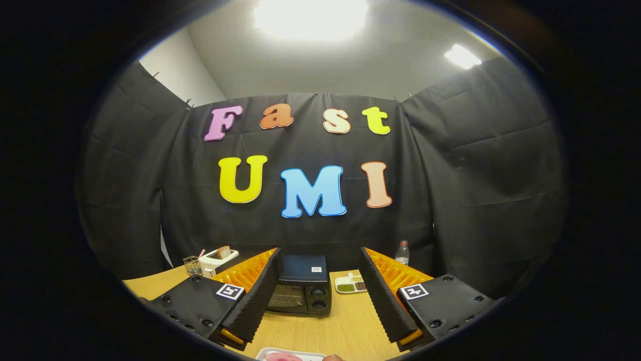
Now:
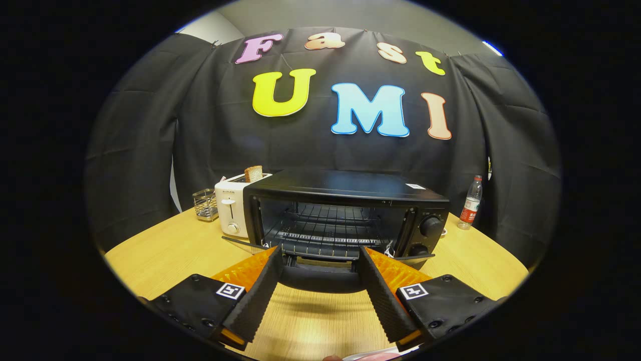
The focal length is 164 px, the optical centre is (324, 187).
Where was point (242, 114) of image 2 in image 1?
[212, 197]
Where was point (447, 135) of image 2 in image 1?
[387, 201]
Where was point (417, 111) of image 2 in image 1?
[356, 185]
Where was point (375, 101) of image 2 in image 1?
[316, 185]
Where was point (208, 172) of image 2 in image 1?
[191, 241]
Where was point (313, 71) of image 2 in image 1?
[265, 158]
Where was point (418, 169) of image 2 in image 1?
[359, 237]
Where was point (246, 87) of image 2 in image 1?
[213, 170]
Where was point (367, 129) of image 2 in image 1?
[310, 212]
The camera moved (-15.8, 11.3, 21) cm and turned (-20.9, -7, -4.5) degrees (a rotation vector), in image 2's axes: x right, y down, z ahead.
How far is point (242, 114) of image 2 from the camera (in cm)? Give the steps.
Match in image 1: (212, 197)
Lens distortion: too large to triangulate
Estimated depth ≈ 63.3 cm
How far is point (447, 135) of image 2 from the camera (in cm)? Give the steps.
Match in image 1: (387, 201)
Lens distortion: too large to triangulate
Estimated depth ≈ 65.7 cm
